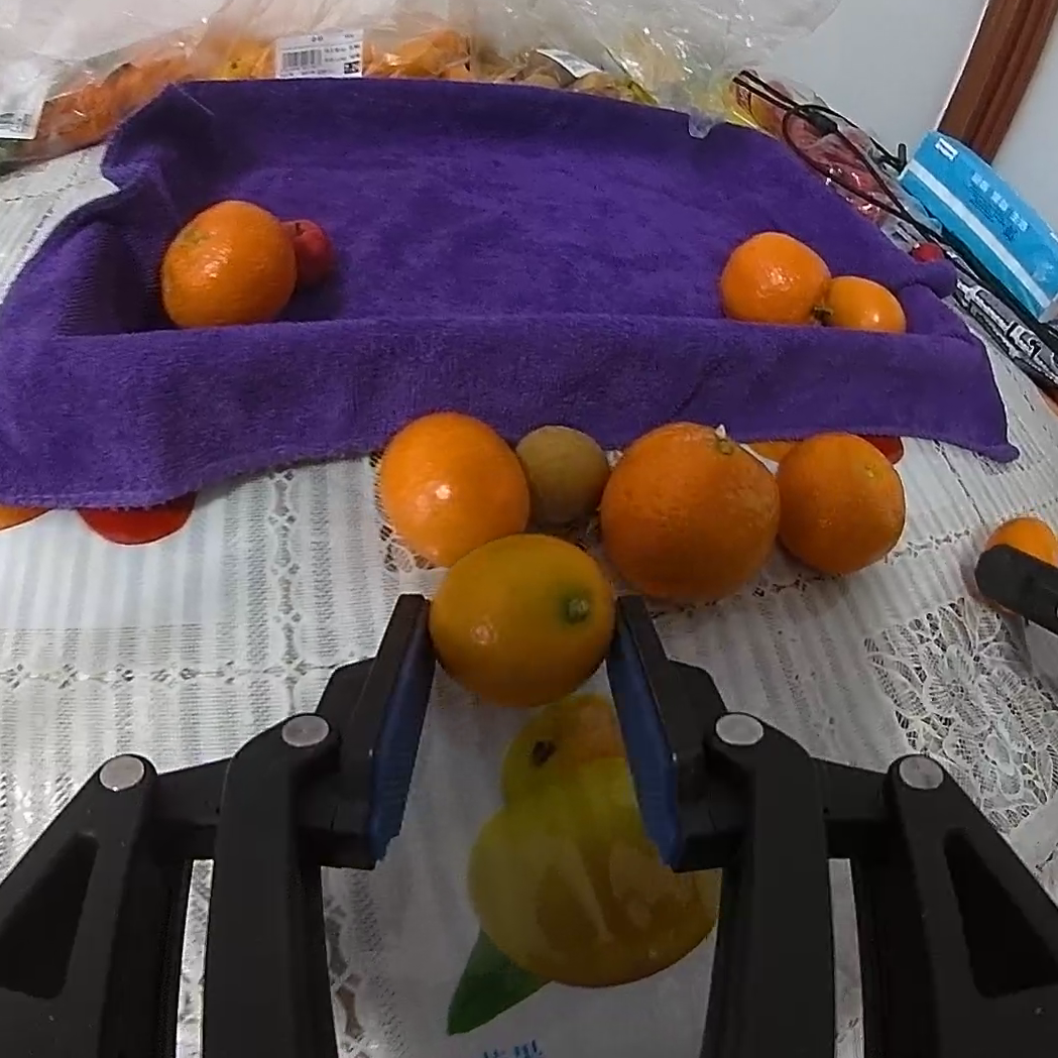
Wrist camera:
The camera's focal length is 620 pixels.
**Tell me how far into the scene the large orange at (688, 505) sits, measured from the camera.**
Its depth is about 12.7 centimetres.

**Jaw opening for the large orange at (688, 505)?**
Around 4.0 centimetres, I'd say.

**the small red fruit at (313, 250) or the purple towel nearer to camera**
The small red fruit is closest.

